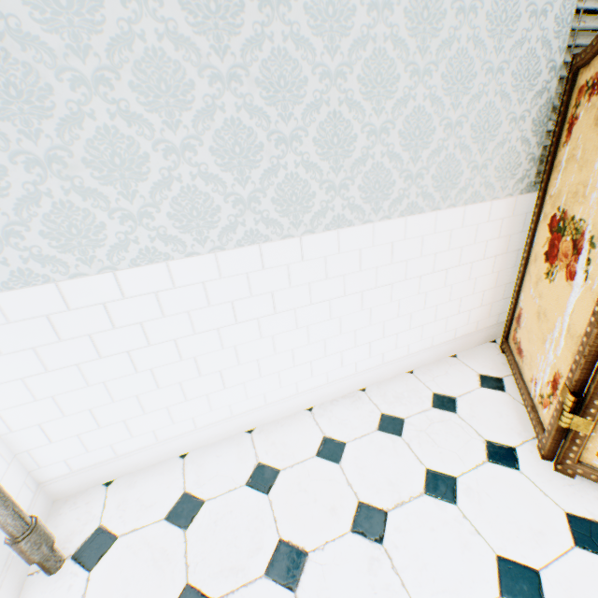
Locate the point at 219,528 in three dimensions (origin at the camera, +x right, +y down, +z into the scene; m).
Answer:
(-0.38, 1.10, 1.43)

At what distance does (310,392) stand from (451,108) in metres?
1.82

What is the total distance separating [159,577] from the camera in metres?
1.29

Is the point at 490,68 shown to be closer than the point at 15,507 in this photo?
No

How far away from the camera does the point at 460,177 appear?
5.71 feet

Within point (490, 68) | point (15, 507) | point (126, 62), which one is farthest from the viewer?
point (490, 68)

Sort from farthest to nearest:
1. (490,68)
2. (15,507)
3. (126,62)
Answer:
1. (490,68)
2. (15,507)
3. (126,62)

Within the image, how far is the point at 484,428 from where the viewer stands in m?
1.77

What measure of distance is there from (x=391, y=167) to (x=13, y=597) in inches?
101

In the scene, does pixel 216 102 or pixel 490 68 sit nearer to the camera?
pixel 216 102

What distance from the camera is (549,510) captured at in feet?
4.48

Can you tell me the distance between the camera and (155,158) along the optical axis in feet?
3.90

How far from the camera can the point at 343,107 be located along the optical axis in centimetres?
136

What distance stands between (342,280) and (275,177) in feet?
2.24

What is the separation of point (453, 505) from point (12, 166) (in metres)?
2.30

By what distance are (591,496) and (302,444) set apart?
141 centimetres

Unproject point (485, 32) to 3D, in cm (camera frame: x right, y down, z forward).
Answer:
(91, -130, 146)

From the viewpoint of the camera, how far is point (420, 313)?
207 centimetres

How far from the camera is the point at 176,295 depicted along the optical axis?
1.43 meters

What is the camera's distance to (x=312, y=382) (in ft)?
6.47

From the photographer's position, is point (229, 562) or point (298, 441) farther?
point (298, 441)

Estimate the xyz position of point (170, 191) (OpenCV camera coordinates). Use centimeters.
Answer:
(-54, -45, 125)

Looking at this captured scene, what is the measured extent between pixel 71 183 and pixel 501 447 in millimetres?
2402
